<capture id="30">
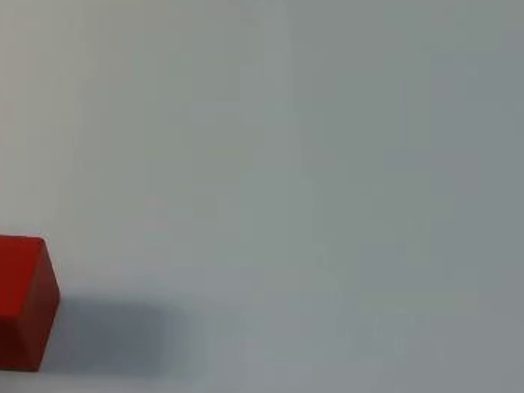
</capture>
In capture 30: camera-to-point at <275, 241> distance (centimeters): 51.1
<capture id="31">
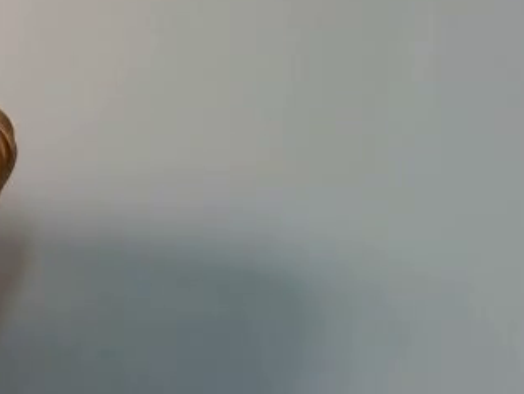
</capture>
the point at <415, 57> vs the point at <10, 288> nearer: point at <10, 288>
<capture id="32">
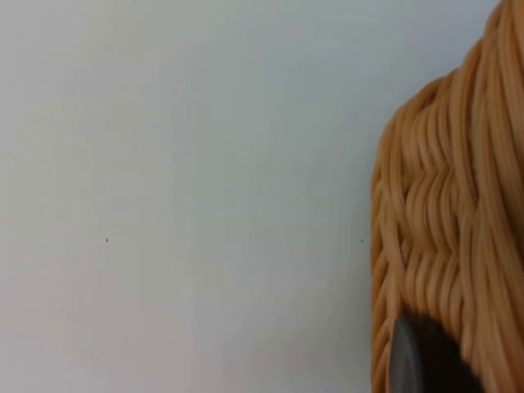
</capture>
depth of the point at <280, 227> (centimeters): 22.8
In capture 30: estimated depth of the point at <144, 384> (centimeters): 44.5
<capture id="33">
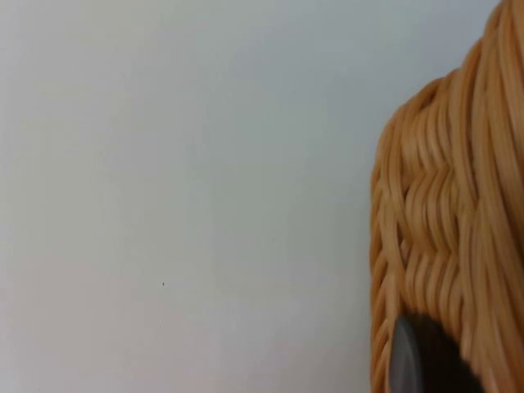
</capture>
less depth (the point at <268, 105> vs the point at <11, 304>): point at <11, 304>
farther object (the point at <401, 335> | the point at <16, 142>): point at <16, 142>
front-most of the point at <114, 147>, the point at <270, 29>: point at <114, 147>
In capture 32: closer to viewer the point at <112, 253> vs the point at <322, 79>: point at <112, 253>
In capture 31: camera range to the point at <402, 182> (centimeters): 54.8
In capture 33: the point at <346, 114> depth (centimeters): 25.4
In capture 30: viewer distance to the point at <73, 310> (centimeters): 47.8
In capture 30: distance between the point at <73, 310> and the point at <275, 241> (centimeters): 11.9
